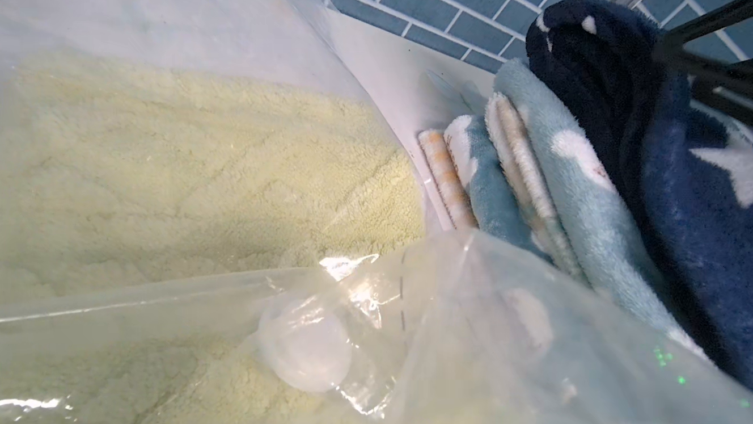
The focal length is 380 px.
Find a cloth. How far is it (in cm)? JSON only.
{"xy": [600, 227], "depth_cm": 25.6}
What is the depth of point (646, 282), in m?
0.247
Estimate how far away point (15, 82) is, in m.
0.183
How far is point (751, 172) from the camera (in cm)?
24.3
